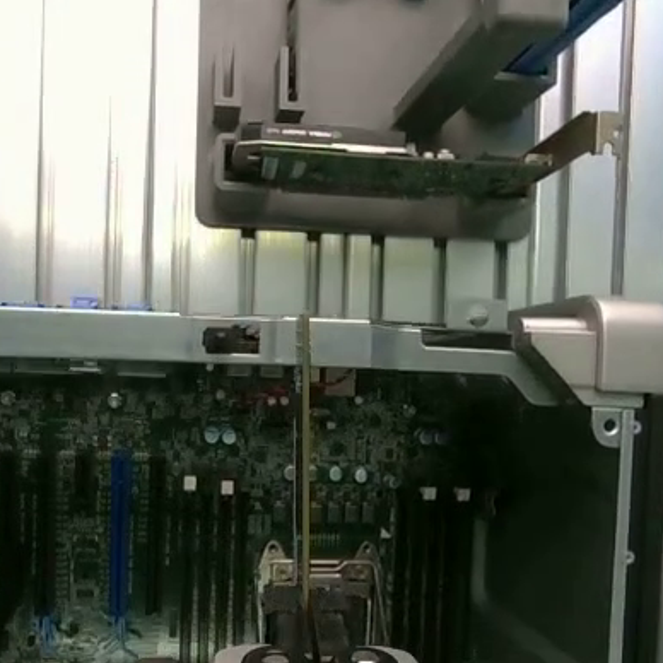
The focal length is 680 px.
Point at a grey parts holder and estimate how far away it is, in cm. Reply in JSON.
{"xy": [376, 58], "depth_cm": 39.9}
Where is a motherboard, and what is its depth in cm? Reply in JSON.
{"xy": [99, 516], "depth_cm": 38.0}
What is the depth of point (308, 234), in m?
0.406
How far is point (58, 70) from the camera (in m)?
0.387
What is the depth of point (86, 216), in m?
0.390
